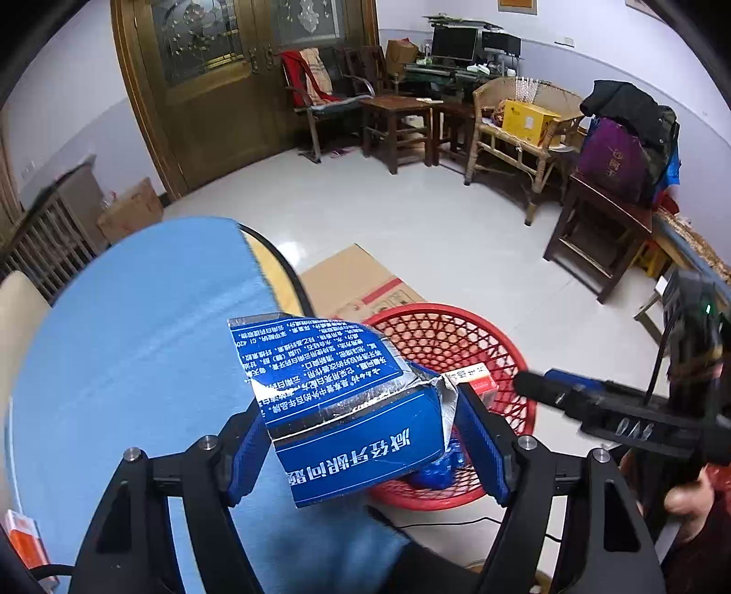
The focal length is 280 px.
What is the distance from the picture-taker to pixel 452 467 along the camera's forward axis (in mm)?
244

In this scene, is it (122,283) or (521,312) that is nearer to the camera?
(122,283)

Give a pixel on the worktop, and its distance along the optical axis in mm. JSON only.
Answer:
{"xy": [129, 347], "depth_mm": 276}

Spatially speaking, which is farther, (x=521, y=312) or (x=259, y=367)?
(x=521, y=312)

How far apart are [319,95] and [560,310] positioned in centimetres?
231.2

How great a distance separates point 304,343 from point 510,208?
5.836ft

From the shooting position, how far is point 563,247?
123.6cm

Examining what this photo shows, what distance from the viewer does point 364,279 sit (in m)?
0.553

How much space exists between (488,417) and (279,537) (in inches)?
7.34

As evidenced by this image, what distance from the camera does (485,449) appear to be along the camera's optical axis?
7.7 cm

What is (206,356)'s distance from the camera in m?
0.261

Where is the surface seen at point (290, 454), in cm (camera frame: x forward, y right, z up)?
(8.2, -2.4, -4.7)

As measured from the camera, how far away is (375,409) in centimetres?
9.1

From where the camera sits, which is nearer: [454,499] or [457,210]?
[454,499]

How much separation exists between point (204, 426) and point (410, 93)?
8.960 feet

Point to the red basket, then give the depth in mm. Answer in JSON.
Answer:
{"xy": [461, 320], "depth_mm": 348}

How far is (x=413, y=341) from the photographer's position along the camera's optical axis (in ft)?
1.244

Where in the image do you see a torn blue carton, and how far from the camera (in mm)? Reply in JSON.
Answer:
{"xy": [347, 406], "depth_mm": 90}

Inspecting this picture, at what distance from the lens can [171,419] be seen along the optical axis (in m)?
0.219

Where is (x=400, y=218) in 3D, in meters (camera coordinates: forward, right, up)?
(1.446, 0.194, 0.502)
